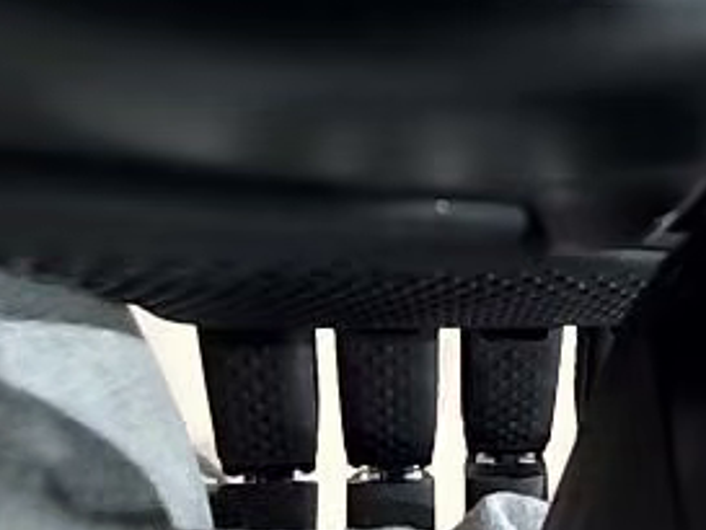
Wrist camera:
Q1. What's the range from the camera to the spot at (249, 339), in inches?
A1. approximately 4.7 in

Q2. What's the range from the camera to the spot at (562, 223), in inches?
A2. approximately 2.6 in

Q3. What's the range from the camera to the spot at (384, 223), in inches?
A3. approximately 2.7 in

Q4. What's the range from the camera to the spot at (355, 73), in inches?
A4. approximately 2.3 in

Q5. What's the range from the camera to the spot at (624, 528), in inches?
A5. approximately 2.5 in

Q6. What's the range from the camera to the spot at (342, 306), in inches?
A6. approximately 3.6 in

